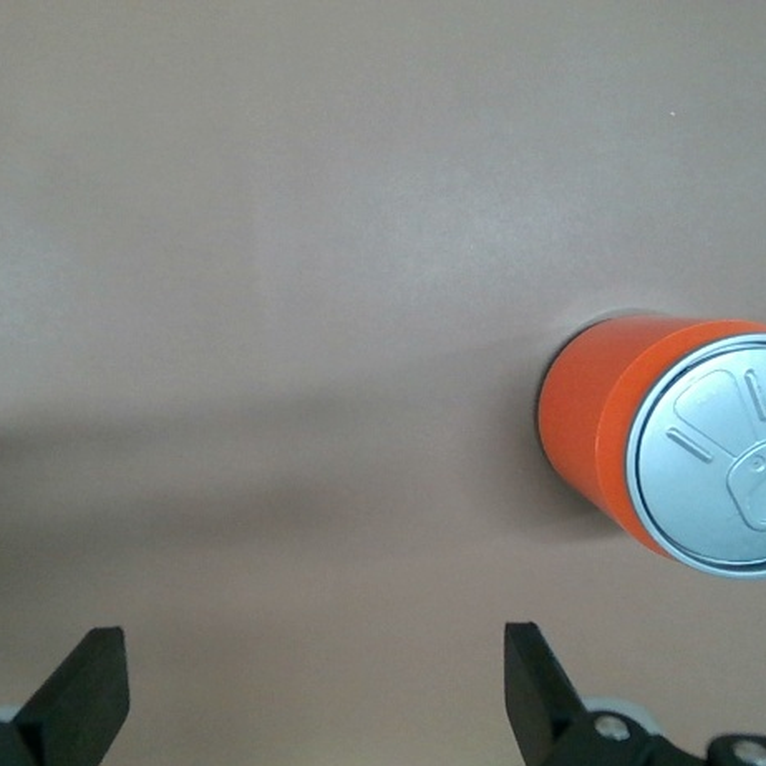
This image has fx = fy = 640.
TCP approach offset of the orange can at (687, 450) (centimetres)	26
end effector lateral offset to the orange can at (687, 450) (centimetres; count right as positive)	23
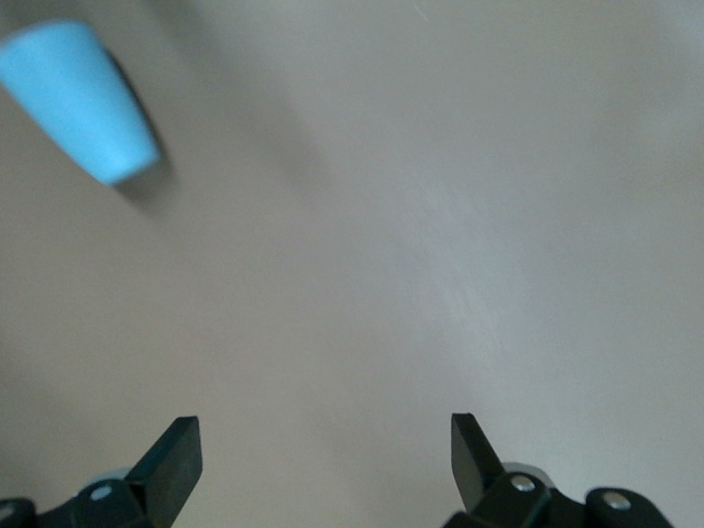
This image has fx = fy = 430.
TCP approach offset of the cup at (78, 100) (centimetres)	18
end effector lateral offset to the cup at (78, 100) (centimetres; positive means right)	-20
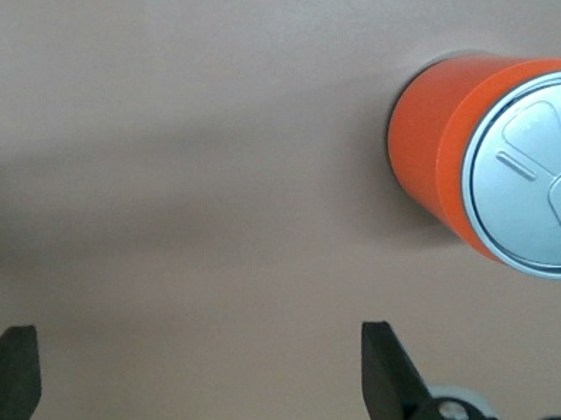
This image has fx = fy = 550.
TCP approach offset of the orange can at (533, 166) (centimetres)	26
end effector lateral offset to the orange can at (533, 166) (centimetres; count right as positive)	24
